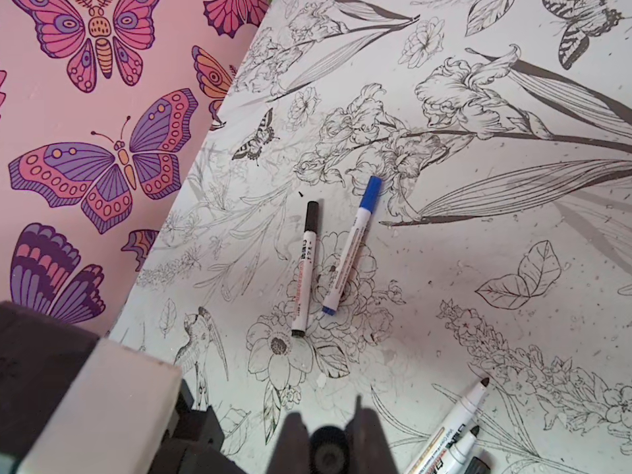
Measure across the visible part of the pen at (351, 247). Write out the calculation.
Real size ≈ 13.6 cm
Edges: (327, 313), (378, 177)
Size in pixels = √((378 - 327)² + (313 - 177)²) = 145 px
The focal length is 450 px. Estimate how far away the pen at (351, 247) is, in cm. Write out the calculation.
Depth = focal length × real size / size in pixels = 450 × 13.6 / 145 = 42.2 cm
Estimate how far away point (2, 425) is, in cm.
8.5
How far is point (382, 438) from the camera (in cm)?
8.4
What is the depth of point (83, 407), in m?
0.092
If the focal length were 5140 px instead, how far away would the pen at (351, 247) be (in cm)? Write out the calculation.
Depth = focal length × real size / size in pixels = 5140 × 13.6 / 145 = 482.1 cm
